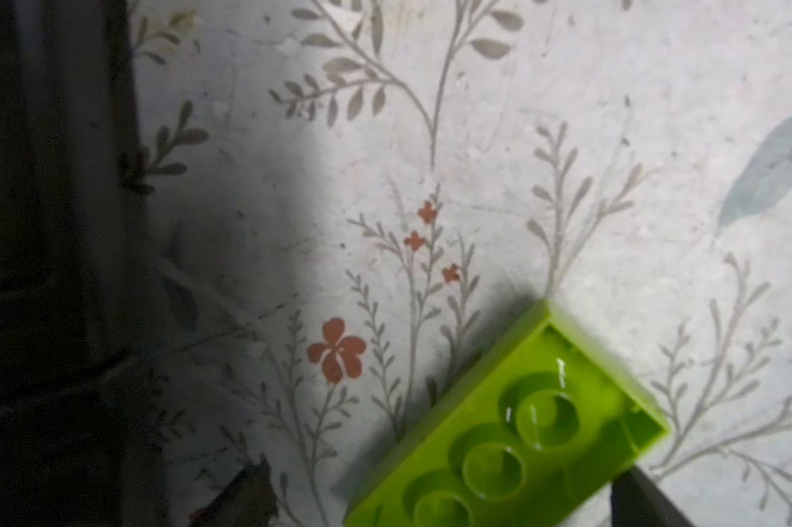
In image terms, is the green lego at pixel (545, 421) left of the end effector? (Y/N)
N
